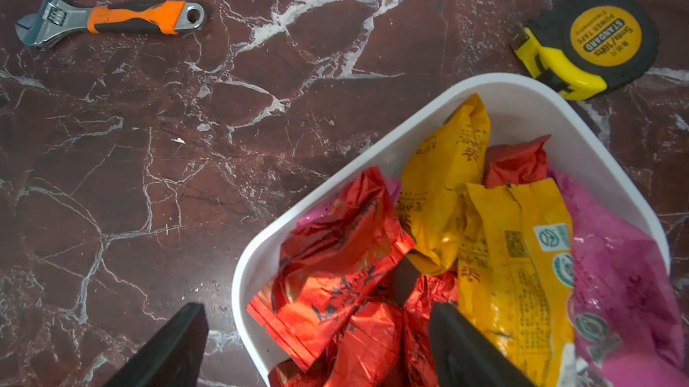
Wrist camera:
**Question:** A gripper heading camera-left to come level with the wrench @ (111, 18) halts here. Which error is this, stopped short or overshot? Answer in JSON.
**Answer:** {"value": "stopped short"}

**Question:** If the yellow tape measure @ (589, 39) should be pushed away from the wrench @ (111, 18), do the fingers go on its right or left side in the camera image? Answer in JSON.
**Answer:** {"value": "left"}

